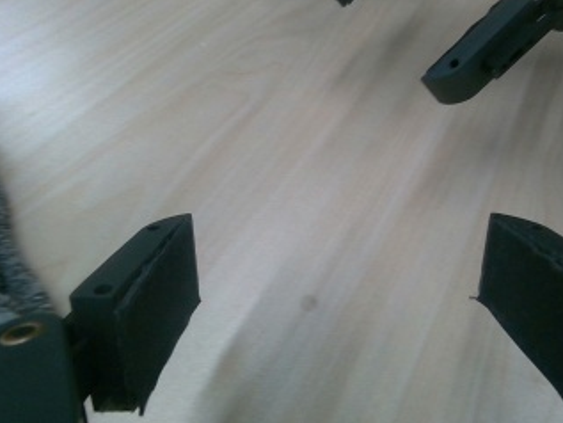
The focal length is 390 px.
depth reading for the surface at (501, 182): 0.176m.
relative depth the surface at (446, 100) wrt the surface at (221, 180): -0.037m.
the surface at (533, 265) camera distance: 0.075m.
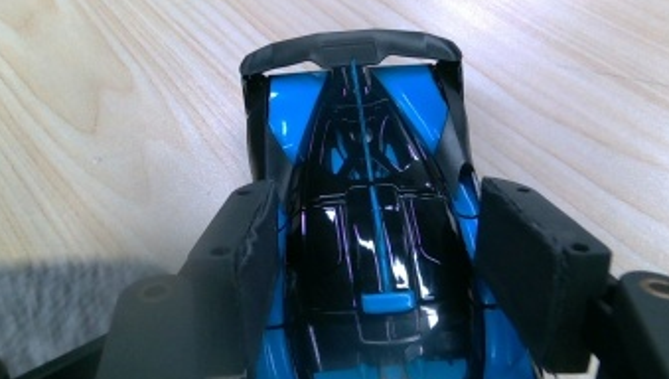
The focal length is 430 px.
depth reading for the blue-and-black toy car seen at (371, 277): 0.082m.
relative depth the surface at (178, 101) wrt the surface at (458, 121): 0.063m.
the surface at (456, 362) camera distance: 0.079m.
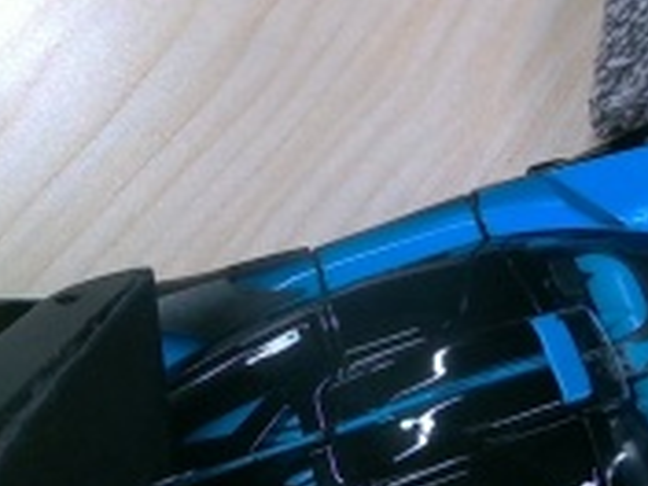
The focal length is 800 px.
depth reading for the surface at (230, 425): 0.090m.
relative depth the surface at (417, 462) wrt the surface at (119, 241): -0.056m.
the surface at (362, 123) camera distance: 0.157m.
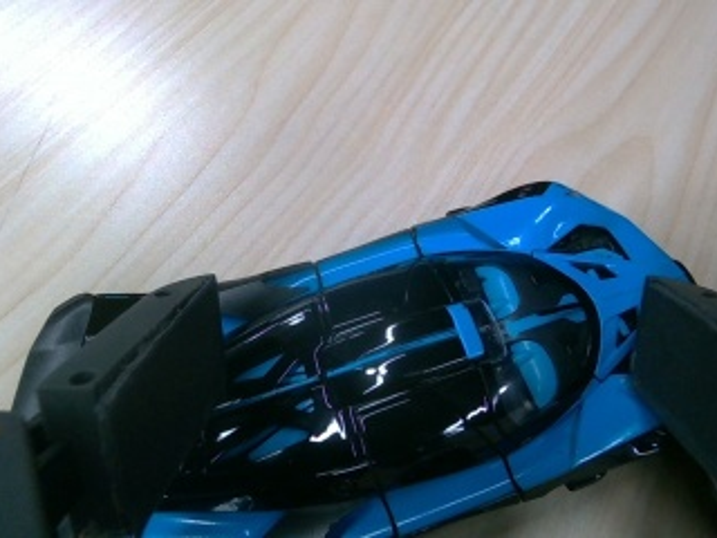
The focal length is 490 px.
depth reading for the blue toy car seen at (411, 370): 0.096m.
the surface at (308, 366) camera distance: 0.100m.
